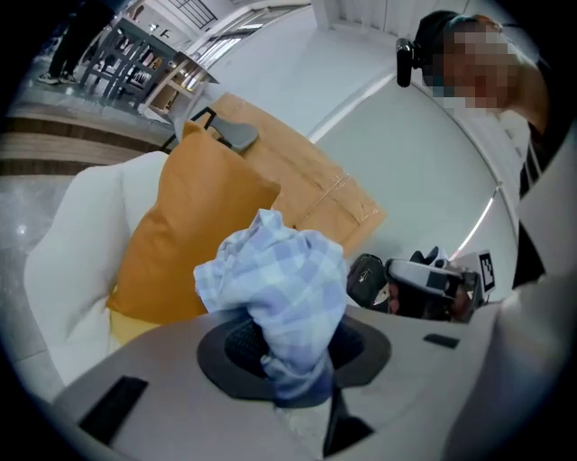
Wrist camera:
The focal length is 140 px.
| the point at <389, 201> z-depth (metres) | 0.98 |
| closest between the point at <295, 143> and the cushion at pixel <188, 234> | cushion at pixel <188, 234> |
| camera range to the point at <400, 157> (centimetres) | 90 |
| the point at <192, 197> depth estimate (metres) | 0.26 |
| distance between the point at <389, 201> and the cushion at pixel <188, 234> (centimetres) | 130 |
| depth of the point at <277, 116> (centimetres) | 97 |
